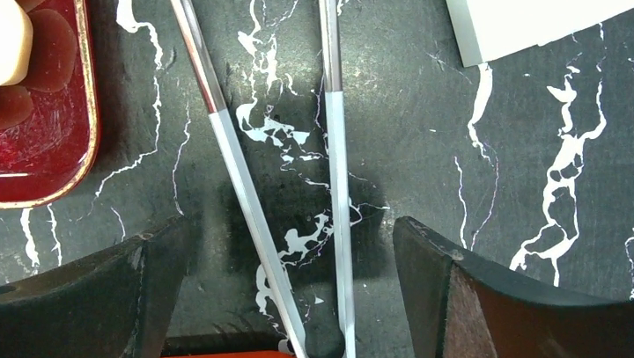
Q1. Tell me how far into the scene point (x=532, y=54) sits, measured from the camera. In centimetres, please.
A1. 16.2 centimetres

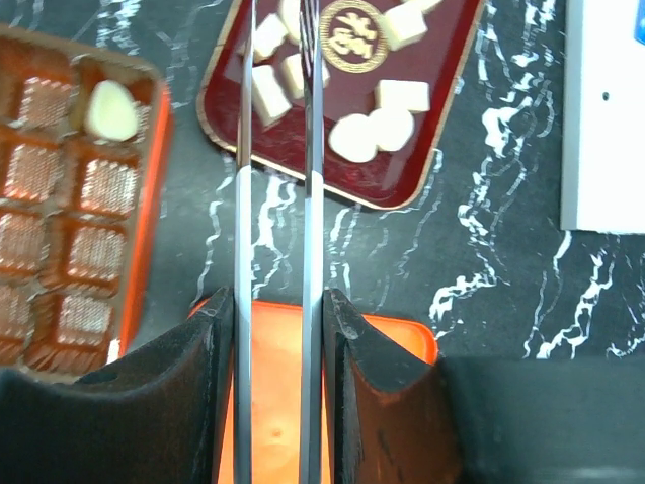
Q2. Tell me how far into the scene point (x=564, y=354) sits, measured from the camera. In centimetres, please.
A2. 38.3 centimetres

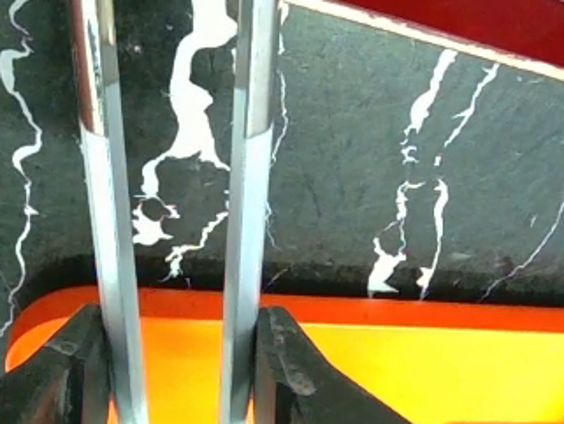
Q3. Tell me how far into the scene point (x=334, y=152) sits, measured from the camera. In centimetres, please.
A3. 18.0 centimetres

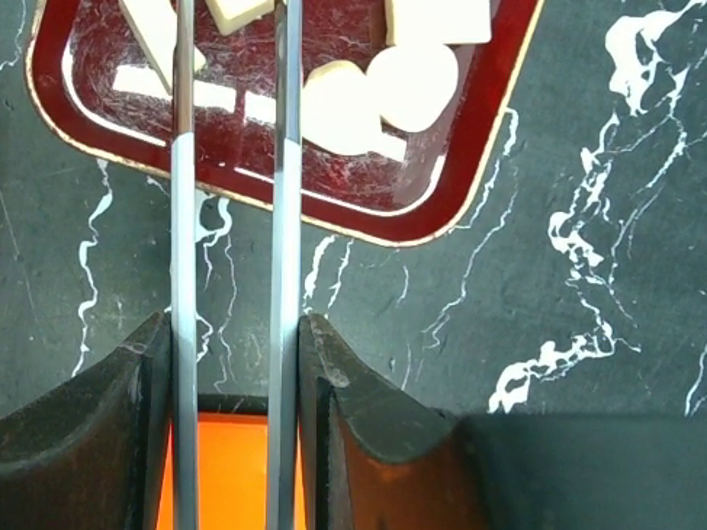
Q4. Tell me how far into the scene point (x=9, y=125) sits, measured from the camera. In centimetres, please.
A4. 21.7 centimetres

